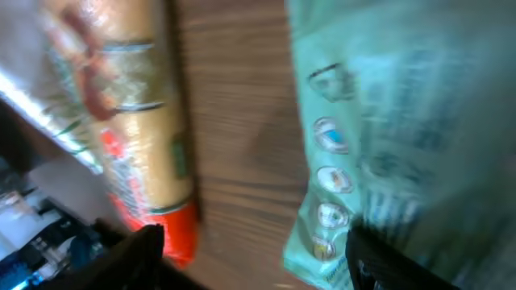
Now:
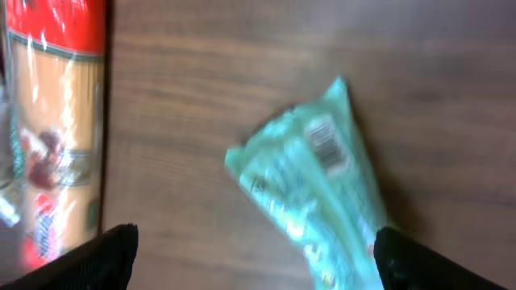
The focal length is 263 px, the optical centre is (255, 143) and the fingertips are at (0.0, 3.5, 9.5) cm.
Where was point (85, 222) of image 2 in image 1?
[172, 168]
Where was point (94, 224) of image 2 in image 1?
[186, 174]
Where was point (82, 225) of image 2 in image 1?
[170, 173]
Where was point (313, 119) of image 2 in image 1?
out of view
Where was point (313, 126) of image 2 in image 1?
out of view
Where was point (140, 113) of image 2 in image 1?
out of view
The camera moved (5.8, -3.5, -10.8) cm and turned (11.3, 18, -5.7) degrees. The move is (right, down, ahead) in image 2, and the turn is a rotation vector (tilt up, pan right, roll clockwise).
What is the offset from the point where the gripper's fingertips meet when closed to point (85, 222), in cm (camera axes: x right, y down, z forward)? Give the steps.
Same point in image 1: (172, 168)
Lens distortion: small, but the point shifts too little to triangulate reliably
Depth ≈ 23.3 cm
Right of the camera ≈ -15.3 cm
Down from the camera ≈ 7.1 cm
Offset = (right, down, depth) - fingertips = (-15.3, 7.1, 23.3) - (0.0, 3.5, 9.5) = (-15.3, 3.6, 13.8) cm
Would the fingertips close on that exact spot? no
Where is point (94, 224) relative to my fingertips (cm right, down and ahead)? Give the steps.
Same point in image 1: (186, 174)
Lens distortion: small, but the point shifts too little to triangulate reliably
Depth ≈ 24.3 cm
Right of the camera ≈ -15.1 cm
Down from the camera ≈ 7.5 cm
Offset = (right, down, depth) - fingertips = (-15.1, 7.5, 24.3) - (0.0, 3.5, 9.5) = (-15.1, 4.0, 14.8) cm
Would the fingertips close on that exact spot? no
